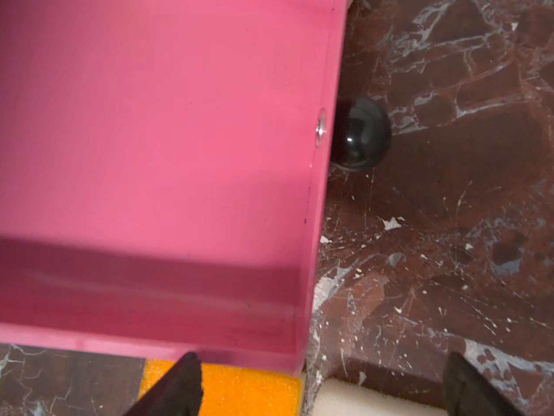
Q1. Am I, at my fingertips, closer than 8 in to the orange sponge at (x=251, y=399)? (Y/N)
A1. Y

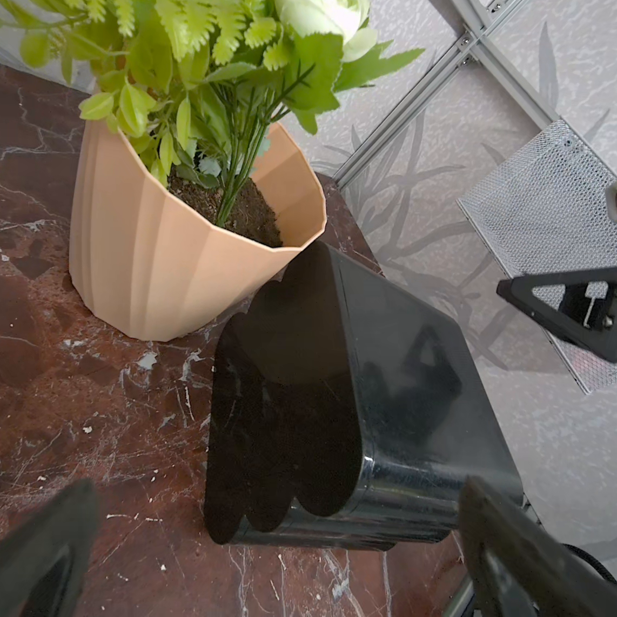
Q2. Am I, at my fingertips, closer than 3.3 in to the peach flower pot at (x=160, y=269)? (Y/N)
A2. N

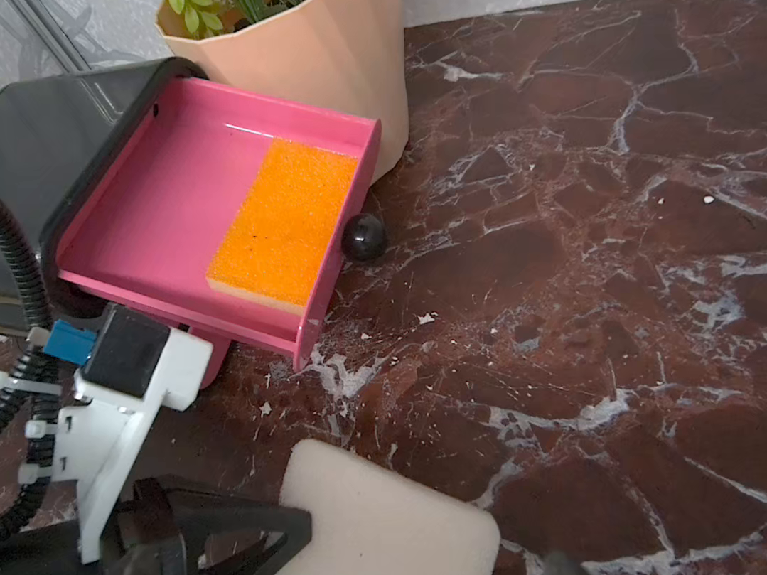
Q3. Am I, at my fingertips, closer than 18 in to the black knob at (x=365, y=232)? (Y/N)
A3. Y

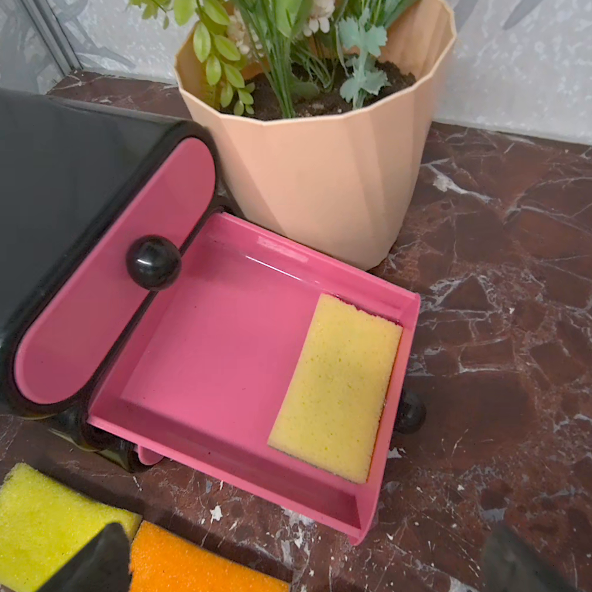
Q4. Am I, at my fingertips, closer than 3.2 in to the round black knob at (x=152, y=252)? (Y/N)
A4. N

